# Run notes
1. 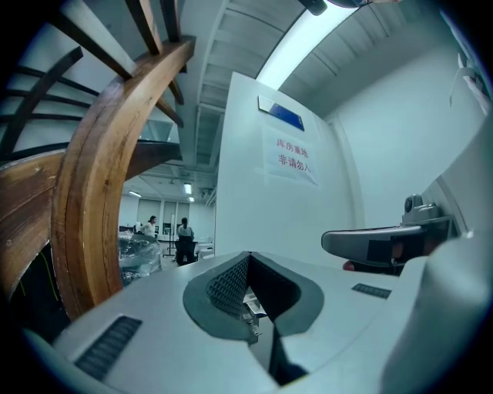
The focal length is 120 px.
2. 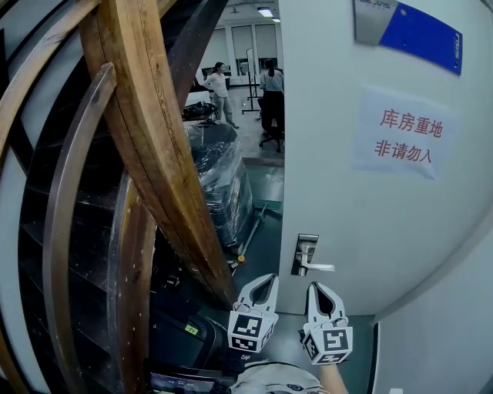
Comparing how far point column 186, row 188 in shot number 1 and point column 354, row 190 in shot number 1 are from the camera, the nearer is point column 354, row 190 in shot number 1.
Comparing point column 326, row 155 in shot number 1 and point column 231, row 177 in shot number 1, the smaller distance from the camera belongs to point column 231, row 177 in shot number 1.
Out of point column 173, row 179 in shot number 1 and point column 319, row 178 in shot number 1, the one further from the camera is point column 173, row 179 in shot number 1.
